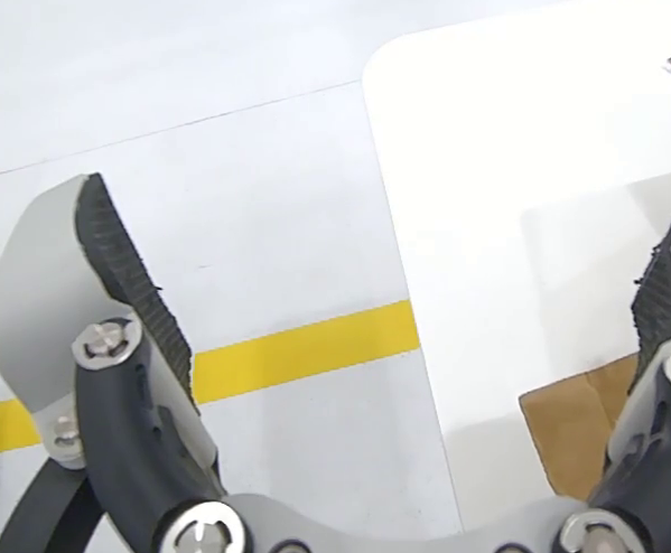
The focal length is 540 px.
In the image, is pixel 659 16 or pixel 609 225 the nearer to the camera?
pixel 609 225

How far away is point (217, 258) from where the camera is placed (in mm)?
1149

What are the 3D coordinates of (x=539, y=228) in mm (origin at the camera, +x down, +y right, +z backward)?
(-28, 126, -323)

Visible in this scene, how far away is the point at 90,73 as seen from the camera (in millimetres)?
1463

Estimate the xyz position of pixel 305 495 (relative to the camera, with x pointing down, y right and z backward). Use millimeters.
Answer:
(356, -47, -946)

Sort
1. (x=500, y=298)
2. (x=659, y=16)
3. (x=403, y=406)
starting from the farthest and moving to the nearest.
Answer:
(x=403, y=406) > (x=659, y=16) > (x=500, y=298)

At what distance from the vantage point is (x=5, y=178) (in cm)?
135.5

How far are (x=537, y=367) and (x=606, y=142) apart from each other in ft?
0.540

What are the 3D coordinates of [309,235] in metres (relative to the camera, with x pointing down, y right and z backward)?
(-0.085, -0.053, -1.128)

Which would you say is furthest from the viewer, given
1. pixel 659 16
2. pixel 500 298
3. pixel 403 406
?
pixel 403 406

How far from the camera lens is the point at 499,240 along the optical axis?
325mm

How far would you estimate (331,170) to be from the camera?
1.183 meters

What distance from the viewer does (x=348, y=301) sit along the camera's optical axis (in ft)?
3.459

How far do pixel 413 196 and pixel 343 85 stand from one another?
3.329ft

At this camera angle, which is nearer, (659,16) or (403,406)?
(659,16)

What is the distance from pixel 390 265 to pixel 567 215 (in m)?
0.744

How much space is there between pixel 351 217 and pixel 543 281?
2.724 feet

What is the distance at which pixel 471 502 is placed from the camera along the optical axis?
0.273 m

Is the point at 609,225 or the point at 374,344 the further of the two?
the point at 374,344

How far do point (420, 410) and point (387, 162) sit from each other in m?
0.680

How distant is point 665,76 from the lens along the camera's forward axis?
35.1 cm

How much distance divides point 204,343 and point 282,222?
0.284 m

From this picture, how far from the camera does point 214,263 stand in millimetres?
1147
